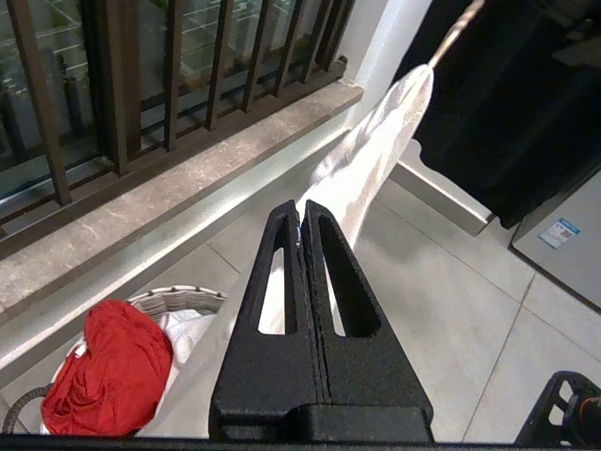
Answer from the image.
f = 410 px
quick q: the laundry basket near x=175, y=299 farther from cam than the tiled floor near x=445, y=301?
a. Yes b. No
b
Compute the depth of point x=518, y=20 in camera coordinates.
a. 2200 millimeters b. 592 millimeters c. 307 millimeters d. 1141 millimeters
b
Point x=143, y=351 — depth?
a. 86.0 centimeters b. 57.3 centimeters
b
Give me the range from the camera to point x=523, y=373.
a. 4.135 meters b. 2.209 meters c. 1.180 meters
c
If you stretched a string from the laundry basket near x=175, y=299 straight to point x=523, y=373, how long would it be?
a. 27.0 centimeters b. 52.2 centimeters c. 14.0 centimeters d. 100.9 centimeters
d
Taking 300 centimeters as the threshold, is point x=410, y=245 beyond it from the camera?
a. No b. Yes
a
